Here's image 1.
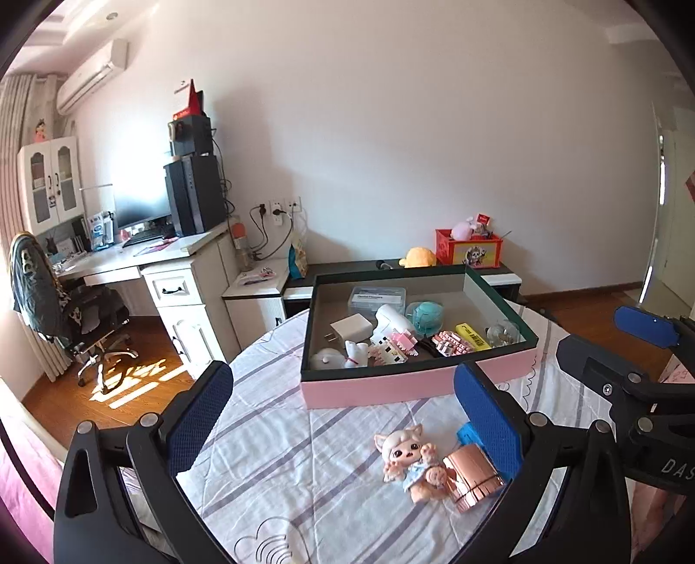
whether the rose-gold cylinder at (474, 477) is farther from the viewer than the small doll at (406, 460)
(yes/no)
no
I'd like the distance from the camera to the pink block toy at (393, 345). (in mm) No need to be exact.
300
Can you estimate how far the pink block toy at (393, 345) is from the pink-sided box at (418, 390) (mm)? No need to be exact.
60
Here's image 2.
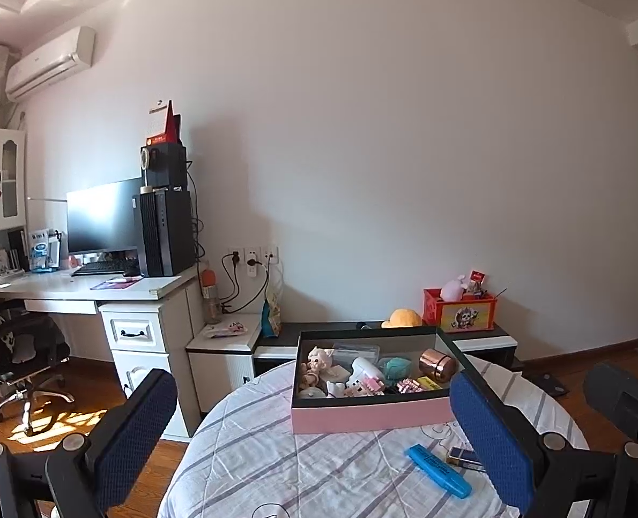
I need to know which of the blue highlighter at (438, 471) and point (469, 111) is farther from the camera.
point (469, 111)
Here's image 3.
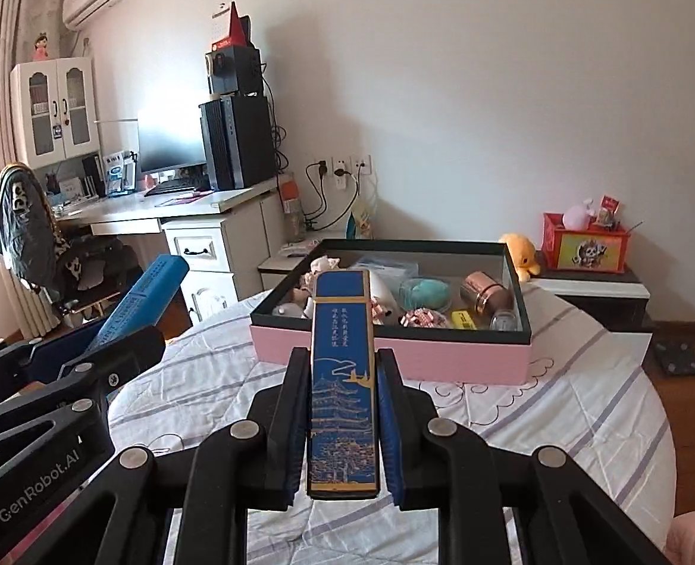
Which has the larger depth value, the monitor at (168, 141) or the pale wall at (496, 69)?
monitor
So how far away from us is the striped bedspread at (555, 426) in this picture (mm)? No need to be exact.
255
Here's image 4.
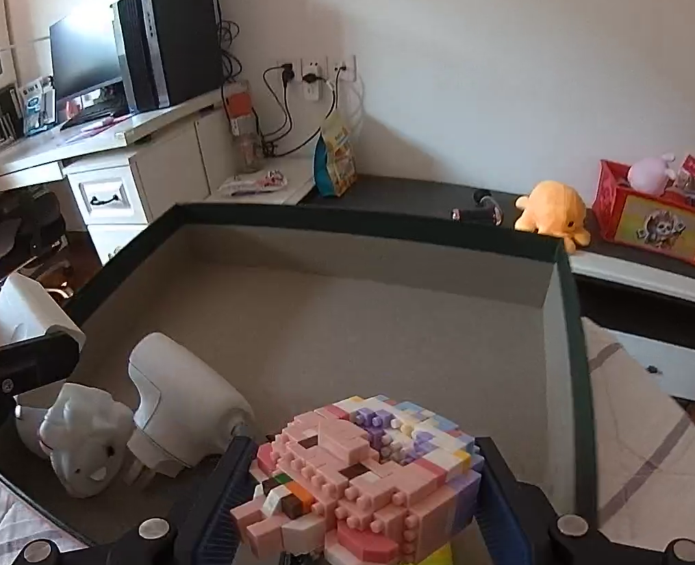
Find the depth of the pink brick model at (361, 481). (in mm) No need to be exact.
80
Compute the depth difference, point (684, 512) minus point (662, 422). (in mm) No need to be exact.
-45
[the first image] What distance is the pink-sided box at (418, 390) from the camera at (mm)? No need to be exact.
268
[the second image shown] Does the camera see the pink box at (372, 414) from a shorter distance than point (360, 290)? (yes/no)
yes
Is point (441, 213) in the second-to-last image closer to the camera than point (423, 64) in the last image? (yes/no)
no
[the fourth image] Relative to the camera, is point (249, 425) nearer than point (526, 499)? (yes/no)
no
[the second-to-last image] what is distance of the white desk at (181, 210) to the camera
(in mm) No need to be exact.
1221
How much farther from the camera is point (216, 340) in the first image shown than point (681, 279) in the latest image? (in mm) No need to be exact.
308
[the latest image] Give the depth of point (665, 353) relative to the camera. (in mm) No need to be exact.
829
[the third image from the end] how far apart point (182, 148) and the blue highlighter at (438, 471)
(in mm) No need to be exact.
1548
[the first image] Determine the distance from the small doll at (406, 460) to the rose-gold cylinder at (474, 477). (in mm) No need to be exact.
60
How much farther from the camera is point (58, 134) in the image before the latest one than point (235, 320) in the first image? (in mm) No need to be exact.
382
